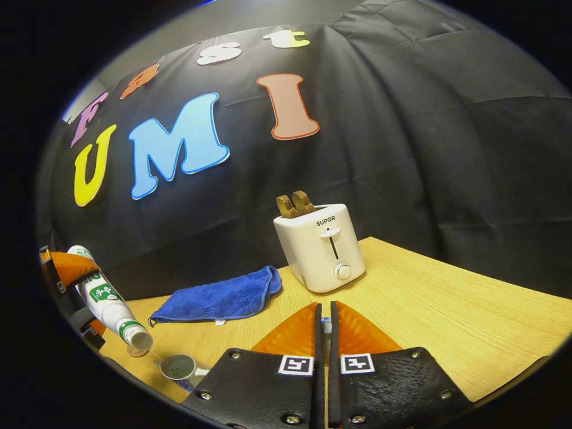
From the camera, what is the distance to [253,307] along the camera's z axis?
1.042 ft

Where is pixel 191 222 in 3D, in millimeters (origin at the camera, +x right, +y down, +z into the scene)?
(-278, 23, 523)

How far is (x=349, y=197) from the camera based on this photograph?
1.982 ft

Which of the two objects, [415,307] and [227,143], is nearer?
[415,307]

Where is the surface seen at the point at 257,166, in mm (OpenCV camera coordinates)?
(-88, -159, 555)

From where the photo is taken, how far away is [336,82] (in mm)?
568

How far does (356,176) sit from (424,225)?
0.927 ft

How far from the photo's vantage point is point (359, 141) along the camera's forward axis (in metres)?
0.56

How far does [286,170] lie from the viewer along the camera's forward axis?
57.4 centimetres

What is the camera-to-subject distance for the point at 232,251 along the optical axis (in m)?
0.55

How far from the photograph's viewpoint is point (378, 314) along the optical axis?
0.20 meters

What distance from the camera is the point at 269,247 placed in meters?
0.57

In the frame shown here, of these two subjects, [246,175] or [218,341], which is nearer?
[218,341]

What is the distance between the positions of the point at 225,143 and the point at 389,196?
52.7cm

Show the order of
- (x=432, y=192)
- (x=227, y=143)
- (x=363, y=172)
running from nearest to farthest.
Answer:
(x=432, y=192) → (x=227, y=143) → (x=363, y=172)

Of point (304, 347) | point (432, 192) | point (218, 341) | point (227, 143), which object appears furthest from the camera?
point (227, 143)

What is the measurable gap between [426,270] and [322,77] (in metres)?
0.81

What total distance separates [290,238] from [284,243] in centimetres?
10.5

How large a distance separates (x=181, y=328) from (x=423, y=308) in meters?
0.44

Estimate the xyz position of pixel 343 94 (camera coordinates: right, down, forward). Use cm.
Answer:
(18.5, -50.4, 56.2)

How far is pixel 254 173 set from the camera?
1.818ft

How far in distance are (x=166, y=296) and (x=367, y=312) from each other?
2.073 ft

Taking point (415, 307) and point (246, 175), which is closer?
point (415, 307)
